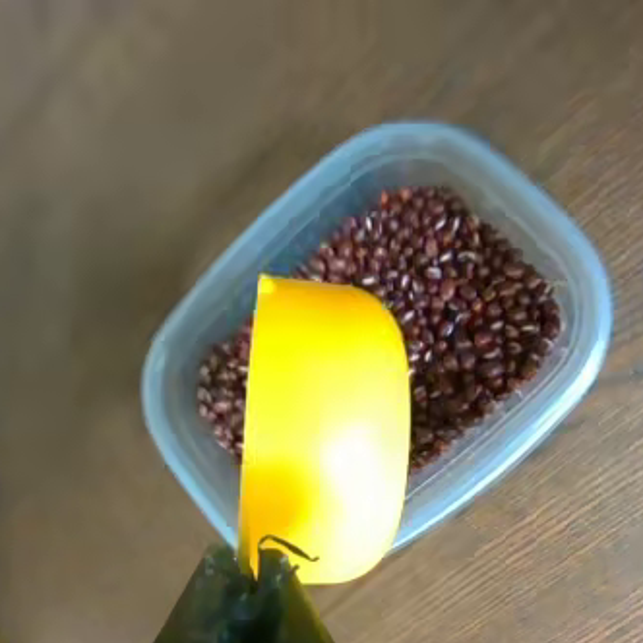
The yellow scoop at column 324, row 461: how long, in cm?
That's around 5.6 centimetres.
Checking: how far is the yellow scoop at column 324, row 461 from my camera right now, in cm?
I'd say 10.5 centimetres.
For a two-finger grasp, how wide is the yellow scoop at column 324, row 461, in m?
Maybe 0.030 metres.
